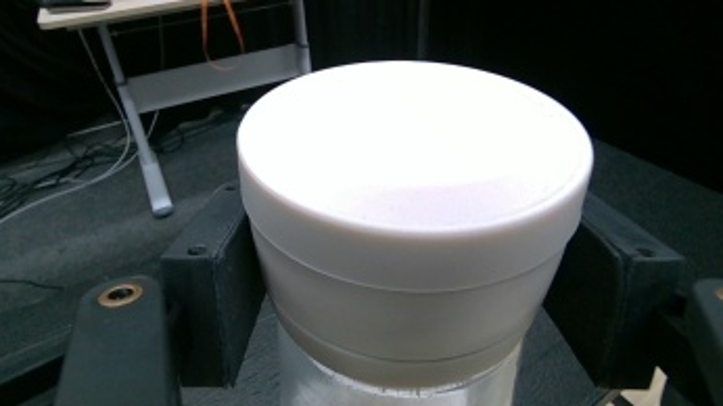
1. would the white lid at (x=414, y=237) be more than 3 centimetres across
yep
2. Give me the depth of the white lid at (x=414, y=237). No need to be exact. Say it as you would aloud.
six centimetres
